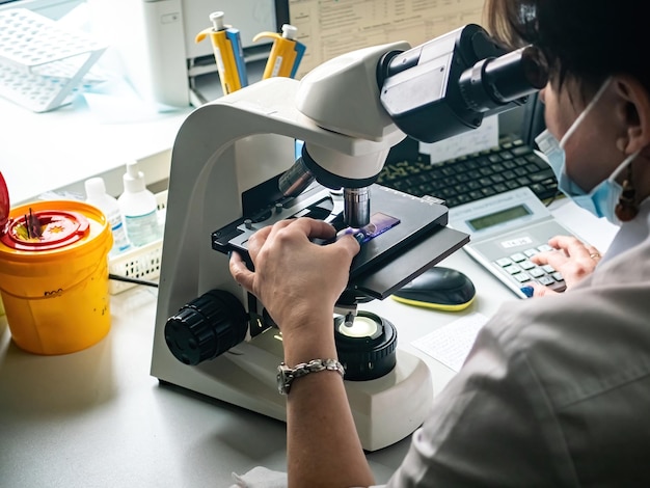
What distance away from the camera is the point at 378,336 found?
1.03 meters

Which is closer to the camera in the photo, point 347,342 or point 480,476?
point 480,476

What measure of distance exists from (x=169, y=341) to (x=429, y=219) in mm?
366

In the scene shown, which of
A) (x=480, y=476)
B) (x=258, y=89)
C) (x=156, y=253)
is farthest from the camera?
(x=156, y=253)

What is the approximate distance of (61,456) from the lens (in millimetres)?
1025

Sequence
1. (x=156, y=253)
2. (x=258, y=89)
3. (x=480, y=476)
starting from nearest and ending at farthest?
(x=480, y=476) < (x=258, y=89) < (x=156, y=253)

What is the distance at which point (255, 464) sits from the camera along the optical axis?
101 cm

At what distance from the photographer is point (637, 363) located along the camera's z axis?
632mm

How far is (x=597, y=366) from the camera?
63cm

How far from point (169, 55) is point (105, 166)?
0.81 ft

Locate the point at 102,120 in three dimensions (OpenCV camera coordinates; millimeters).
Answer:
(-428, -236, 1574)

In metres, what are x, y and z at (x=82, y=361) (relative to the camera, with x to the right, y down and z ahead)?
(-0.35, 0.17, 1.18)

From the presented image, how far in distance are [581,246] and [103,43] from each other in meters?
0.97

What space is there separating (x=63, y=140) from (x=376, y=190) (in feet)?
2.33

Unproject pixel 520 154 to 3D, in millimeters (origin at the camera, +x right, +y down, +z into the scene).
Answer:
(379, -174, 1586)

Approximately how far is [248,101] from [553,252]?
1.87ft

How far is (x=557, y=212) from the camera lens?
1487 millimetres

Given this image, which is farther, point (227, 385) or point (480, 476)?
point (227, 385)

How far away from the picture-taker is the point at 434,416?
27.8 inches

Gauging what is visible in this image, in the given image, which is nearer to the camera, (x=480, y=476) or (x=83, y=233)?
(x=480, y=476)

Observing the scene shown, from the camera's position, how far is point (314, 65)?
59.4 inches

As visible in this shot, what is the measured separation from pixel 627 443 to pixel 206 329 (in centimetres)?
54

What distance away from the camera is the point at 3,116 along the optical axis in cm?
158
